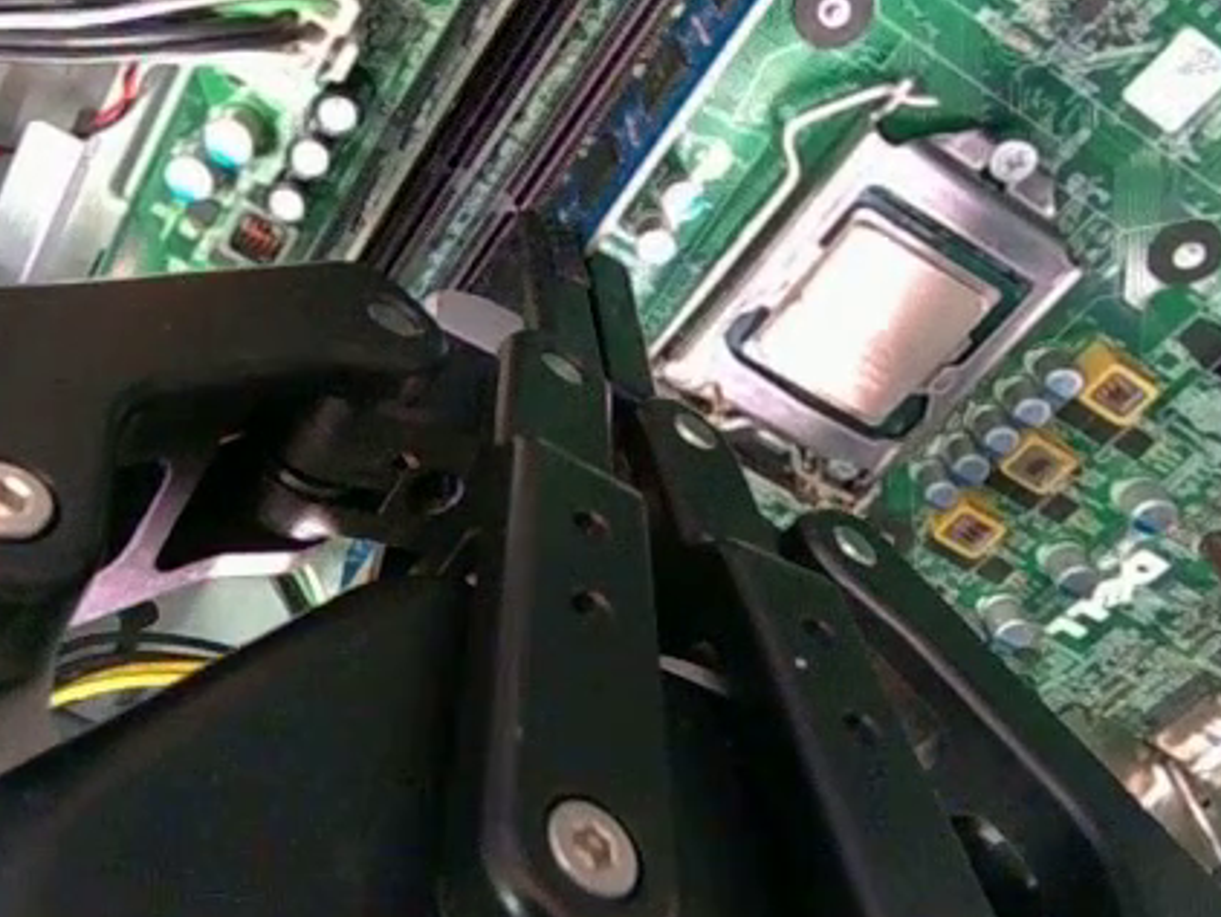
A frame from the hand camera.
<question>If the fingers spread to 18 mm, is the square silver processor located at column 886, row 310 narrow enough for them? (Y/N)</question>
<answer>N</answer>
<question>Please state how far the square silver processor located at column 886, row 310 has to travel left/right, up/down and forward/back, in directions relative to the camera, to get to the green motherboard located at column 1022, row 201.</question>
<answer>Right: 19 mm / up: 17 mm / back: 9 mm</answer>
